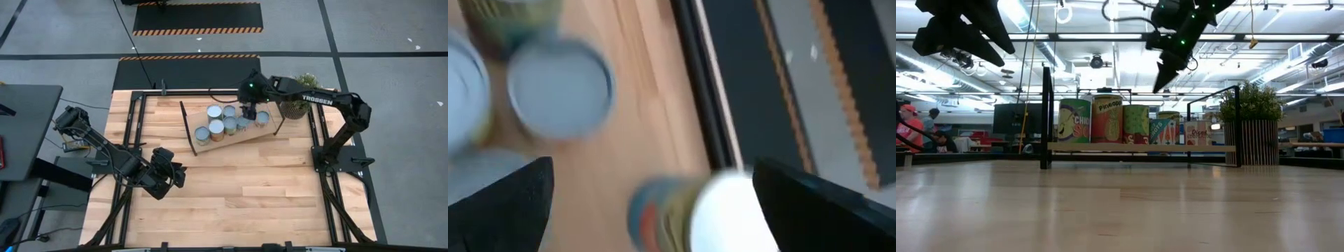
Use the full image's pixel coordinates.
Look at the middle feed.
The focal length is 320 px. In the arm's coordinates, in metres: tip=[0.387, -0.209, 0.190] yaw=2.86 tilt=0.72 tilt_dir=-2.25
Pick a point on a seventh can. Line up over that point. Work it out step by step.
Seventh can: pixel (710, 227)
Where the gripper would land: (571, 194)
Offset right in the picture: about 0.061 m
Offset up in the picture: about -0.023 m
Picture right, in the arm's axes = (cos(yaw), sin(yaw)) = (cos(2.86), sin(2.86)) = (-0.961, 0.278)
Picture up, in the arm's axes = (-sin(yaw), cos(yaw)) = (-0.278, -0.961)
Move = offset right * picture right + offset up * picture up = 0.061 * (-0.961, 0.278) + (-0.023) * (-0.278, -0.961) = (-0.052, 0.039) m
Goal = tip + move = (0.387, -0.209) + (-0.052, 0.039) = (0.335, -0.170) m
Length of the move = sqrt((-0.052)^2 + 0.039^2) = 0.065 m
Lined up already (within 0.02 m)? 0.065 >= 0.02, so no
